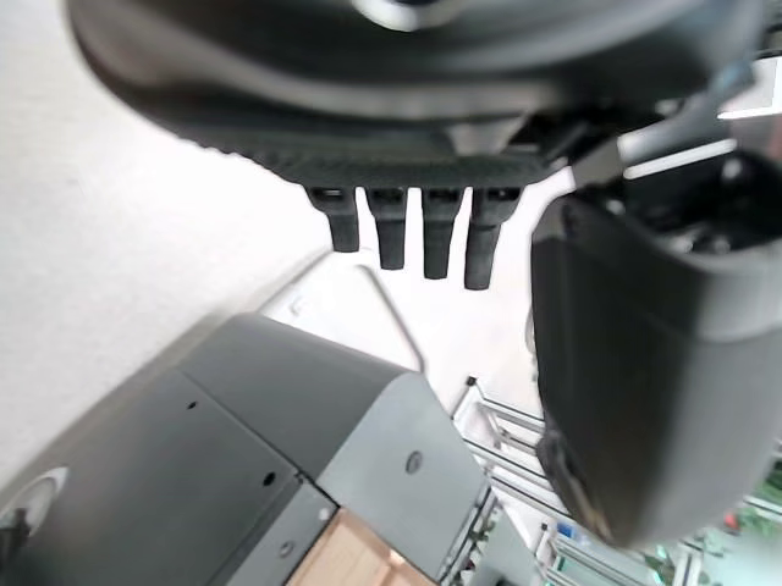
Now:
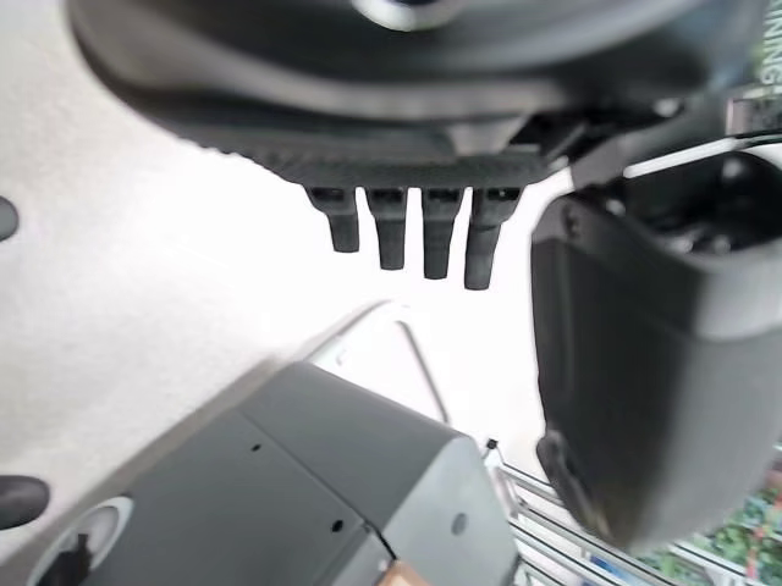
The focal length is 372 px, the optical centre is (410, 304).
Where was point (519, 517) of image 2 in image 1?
[502, 446]
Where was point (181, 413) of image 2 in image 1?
[119, 376]
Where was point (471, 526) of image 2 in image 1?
[427, 463]
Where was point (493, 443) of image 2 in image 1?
[472, 380]
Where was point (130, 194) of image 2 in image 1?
[6, 129]
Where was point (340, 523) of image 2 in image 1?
[272, 475]
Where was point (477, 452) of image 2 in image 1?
[429, 387]
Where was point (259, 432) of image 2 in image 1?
[197, 389]
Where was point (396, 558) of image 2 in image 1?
[339, 506]
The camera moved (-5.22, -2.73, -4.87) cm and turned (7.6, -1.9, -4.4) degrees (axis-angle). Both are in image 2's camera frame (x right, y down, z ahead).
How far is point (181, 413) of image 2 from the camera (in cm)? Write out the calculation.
Match in image 1: (119, 376)
Lens distortion: small
Corrected for the turn = (119, 376) rotated by (-7.6, 1.9, 4.4) degrees = (123, 404)
Parallax in x = 123 - 181 = -58 px
Pixels from centre = 123 - 410 = -287 px
Depth = (focal length · move right - pixels from centre · move ahead) / parallax = (372 · (-5.22) - (-287) · (-4.87)) / (-58) = (-1941.84 - 1397.69) / (-58) = -3339.53 / (-58) = 57.6 cm
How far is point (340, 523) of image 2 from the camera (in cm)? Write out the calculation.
Match in image 1: (272, 475)
Lens distortion: small
Corrected for the turn = (272, 475) rotated by (-7.6, 1.9, 4.4) degrees = (261, 525)
Parallax in x = 261 - 340 = -79 px
Pixels from centre = 261 - 410 = -149 px
Depth = (focal length · move right - pixels from centre · move ahead) / parallax = (372 · (-5.22) - (-149) · (-4.87)) / (-79) = (-1941.84 - 725.63) / (-79) = -2667.47 / (-79) = 33.8 cm
